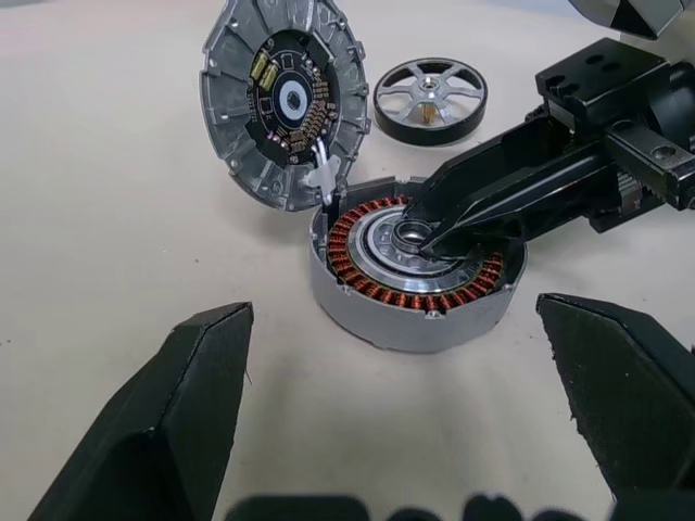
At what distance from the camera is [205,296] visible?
18.3 cm

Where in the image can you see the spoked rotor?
(431,100)

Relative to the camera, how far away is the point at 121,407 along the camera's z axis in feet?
0.209

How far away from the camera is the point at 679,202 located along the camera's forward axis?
0.126 meters

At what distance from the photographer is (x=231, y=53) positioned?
137 millimetres

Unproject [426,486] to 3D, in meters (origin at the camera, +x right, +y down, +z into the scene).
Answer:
(0.024, 0.070, 0.134)

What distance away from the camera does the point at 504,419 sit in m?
0.152

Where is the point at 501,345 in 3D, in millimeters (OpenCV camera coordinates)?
(62, 34, 175)

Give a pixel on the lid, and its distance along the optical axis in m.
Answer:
[285, 100], 0.162 m

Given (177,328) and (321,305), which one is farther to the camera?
(321,305)

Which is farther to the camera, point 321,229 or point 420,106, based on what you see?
point 420,106

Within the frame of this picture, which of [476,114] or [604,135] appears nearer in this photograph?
[604,135]

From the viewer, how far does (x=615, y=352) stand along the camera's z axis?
7.6cm

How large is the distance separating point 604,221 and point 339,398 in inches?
4.93

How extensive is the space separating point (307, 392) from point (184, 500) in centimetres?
9.0

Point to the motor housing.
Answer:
(418, 266)

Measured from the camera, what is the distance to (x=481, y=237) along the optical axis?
0.166 metres

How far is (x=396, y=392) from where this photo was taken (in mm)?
157

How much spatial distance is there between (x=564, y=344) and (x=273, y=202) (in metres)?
0.109
